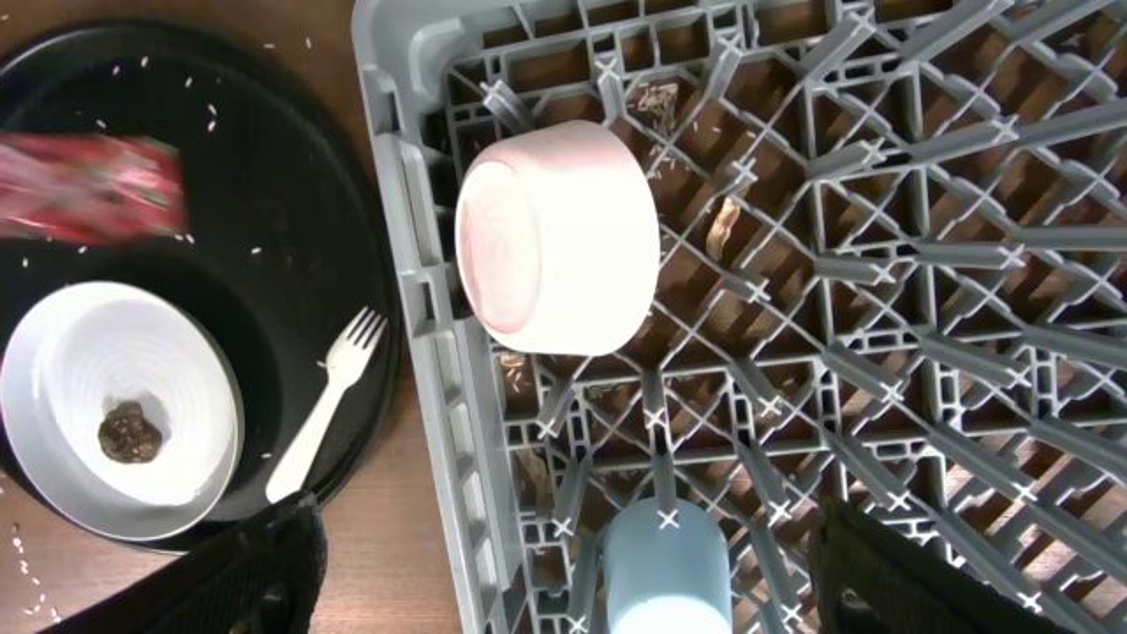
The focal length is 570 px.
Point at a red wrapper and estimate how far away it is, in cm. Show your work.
Location: (92, 192)
Edge pixels: (91, 244), (93, 136)
Size in the image = sqrt((93 - 91)^2 + (244 - 136)^2) = 108 px
True size: about 7.5 cm
Depth = focal length * true size / size in the image = 570 * 7.5 / 108 = 39.6 cm
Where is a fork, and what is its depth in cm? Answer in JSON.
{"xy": [349, 353], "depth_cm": 38.0}
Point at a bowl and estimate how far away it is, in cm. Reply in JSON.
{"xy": [108, 349], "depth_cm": 41.0}
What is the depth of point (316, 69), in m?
0.37
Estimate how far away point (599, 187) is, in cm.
24.3
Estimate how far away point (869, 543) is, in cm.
7.7
